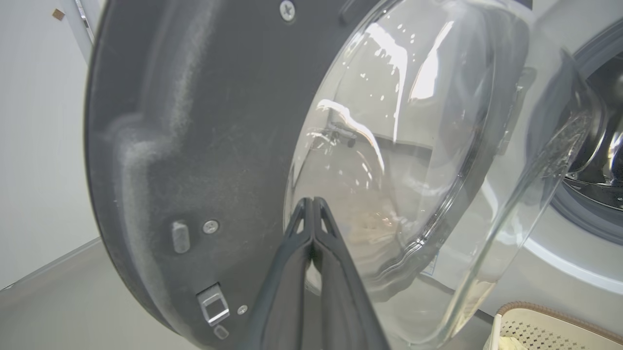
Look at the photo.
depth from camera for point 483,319 51.9cm
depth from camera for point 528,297 43.1cm
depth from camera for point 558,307 39.8cm
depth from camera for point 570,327 38.3cm
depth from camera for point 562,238 37.1cm
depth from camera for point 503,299 47.0cm
